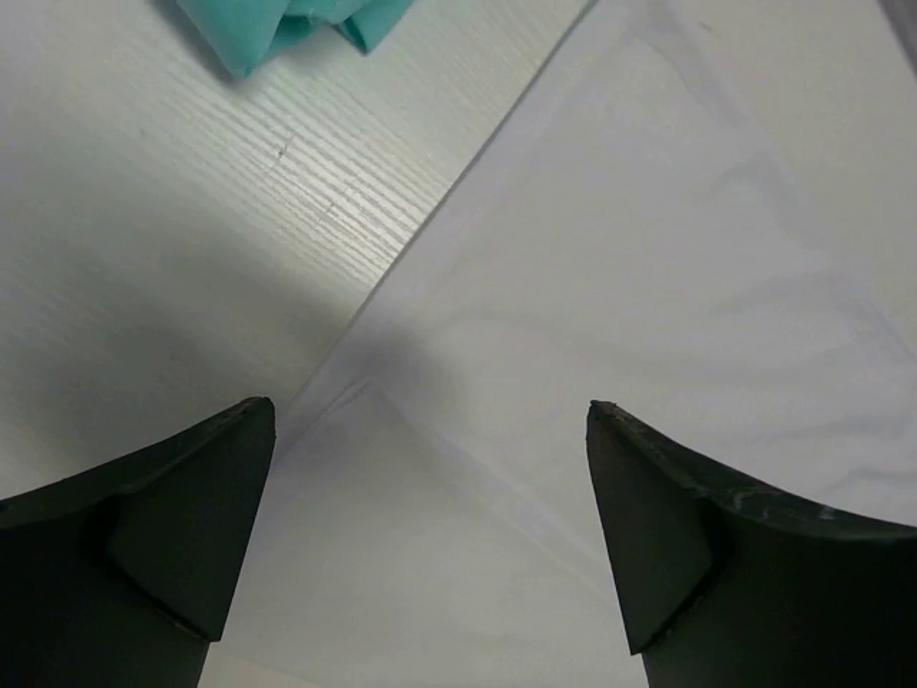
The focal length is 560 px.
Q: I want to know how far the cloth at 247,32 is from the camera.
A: 15.2 centimeters
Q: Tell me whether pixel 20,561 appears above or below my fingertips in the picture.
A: below
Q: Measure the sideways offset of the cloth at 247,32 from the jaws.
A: left by 5.0 centimeters
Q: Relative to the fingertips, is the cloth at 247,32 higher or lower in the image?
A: higher
